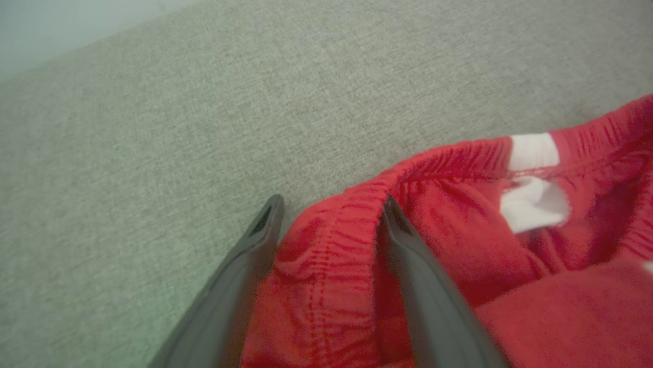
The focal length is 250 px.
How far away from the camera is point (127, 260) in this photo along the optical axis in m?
0.090

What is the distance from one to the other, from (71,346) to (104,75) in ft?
0.413

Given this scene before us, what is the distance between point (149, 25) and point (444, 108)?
0.171 metres

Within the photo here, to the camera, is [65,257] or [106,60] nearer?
[65,257]

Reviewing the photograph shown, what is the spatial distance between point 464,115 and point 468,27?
2.55 inches

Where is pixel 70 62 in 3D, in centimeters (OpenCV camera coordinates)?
(-14.3, -7.4, 12.7)

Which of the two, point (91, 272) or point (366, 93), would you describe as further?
point (366, 93)

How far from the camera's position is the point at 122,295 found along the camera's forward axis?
8.8cm

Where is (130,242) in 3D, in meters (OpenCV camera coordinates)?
(-0.075, 0.018, 0.092)

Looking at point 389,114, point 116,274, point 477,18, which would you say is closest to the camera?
point 116,274

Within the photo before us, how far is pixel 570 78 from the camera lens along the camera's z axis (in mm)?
133

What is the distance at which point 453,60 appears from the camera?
0.441 ft

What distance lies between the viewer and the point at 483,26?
143mm

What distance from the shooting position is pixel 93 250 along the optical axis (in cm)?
9.2

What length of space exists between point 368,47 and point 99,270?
16.2 centimetres

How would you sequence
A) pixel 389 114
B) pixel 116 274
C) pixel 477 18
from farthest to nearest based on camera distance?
1. pixel 477 18
2. pixel 389 114
3. pixel 116 274

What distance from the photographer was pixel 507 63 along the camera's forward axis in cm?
13.5

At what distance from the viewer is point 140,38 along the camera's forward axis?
0.132m

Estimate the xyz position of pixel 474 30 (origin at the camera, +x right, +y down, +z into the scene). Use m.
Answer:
(0.087, -0.097, 0.142)

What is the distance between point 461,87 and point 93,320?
193mm

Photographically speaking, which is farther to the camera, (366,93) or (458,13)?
(458,13)

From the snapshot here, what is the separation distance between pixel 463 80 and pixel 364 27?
0.206 ft

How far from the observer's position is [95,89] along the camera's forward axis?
11.9cm
